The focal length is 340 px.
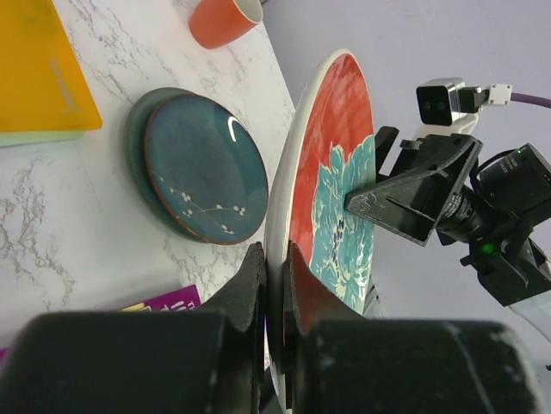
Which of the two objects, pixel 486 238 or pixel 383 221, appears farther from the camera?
pixel 486 238

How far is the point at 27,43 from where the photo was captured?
31.9 centimetres

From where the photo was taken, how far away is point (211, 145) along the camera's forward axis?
49.0 cm

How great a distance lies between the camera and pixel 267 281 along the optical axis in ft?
0.320

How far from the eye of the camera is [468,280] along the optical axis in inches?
29.65

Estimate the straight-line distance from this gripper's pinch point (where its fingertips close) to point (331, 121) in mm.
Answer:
102

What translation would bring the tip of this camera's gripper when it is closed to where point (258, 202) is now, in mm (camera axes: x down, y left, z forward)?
(-28, 31, 362)

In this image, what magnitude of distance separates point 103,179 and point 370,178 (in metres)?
0.283

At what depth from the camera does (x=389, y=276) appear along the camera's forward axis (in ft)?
2.770

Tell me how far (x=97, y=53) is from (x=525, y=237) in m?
0.517

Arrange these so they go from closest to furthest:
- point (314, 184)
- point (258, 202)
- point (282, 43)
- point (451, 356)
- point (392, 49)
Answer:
point (451, 356) < point (314, 184) < point (258, 202) < point (392, 49) < point (282, 43)

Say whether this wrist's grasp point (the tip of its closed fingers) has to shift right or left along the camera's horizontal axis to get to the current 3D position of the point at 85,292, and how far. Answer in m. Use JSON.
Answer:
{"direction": "left", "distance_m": 0.188}

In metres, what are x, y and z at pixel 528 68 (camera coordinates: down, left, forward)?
(-0.252, -0.447, 0.601)

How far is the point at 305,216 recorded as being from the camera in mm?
193

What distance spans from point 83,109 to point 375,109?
1.964 feet

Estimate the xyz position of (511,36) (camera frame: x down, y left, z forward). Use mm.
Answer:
(-310, -418, 602)

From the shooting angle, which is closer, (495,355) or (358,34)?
(495,355)

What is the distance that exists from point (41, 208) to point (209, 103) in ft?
0.844

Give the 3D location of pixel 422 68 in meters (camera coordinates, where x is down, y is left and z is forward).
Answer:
(-0.287, -0.292, 0.688)

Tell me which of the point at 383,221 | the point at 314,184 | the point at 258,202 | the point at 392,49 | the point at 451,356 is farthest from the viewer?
the point at 392,49

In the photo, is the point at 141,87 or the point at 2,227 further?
the point at 141,87

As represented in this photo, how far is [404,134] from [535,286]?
1.514 feet

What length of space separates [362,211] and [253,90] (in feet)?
1.545

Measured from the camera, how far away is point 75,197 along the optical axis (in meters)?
0.340

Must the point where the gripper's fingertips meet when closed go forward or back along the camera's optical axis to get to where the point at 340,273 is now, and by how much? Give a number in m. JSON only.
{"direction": "forward", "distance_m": 0.110}

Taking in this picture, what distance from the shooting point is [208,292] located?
1.454 ft

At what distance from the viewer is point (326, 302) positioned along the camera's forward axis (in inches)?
3.24
